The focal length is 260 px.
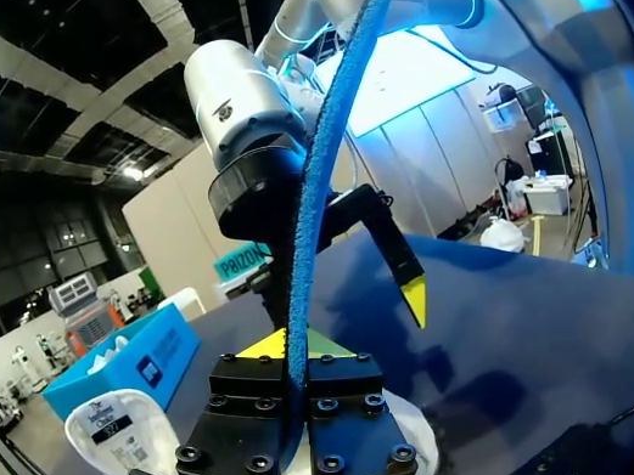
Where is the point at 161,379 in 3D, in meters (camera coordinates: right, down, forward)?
(-0.297, 0.283, 0.378)

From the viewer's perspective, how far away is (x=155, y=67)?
3.615 metres

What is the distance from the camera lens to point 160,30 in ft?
9.676

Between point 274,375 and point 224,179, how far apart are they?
11.4cm

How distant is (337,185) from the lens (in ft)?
6.610

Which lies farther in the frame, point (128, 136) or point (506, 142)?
point (128, 136)

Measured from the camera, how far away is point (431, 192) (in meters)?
2.176

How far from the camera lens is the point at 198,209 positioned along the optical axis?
2.260 metres

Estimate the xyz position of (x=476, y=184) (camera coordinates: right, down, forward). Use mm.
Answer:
(1629, -527, 2214)

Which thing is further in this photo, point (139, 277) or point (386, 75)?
point (139, 277)

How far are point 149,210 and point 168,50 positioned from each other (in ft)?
12.712

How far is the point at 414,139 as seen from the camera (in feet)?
6.793

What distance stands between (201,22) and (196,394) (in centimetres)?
577.0

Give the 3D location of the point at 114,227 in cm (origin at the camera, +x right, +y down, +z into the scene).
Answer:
(-565.2, -24.4, 560.6)

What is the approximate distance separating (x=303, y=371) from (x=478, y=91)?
311.8 cm

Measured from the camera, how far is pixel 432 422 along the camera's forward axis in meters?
0.163

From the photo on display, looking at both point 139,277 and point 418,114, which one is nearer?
point 418,114

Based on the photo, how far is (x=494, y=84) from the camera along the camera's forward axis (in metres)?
1.848

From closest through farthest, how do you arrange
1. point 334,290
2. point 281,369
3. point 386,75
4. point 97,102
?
point 281,369 < point 334,290 < point 386,75 < point 97,102

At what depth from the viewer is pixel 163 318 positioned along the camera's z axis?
1.686ft

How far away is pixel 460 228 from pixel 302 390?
2.539 m

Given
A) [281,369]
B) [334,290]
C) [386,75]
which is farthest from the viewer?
[386,75]

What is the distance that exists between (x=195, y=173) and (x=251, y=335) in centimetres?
211.1
